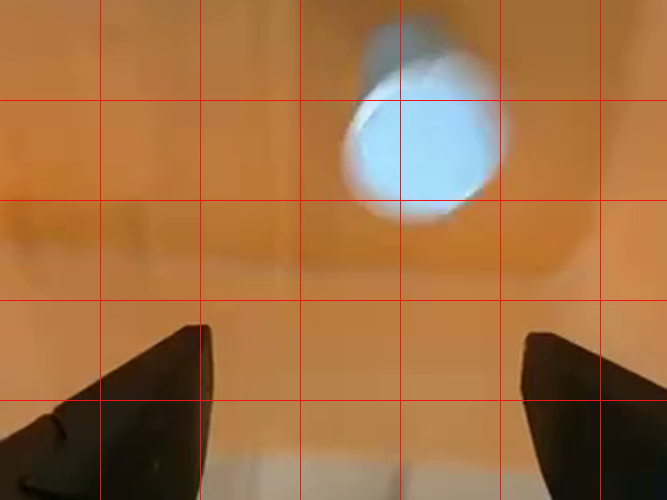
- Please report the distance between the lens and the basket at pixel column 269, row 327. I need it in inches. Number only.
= 8.8
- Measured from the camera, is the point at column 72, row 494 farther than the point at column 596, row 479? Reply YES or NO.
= NO.
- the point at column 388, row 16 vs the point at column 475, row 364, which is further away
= point at column 475, row 364
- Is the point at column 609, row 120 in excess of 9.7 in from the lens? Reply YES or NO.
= NO.
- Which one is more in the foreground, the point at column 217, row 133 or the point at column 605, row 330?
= point at column 217, row 133
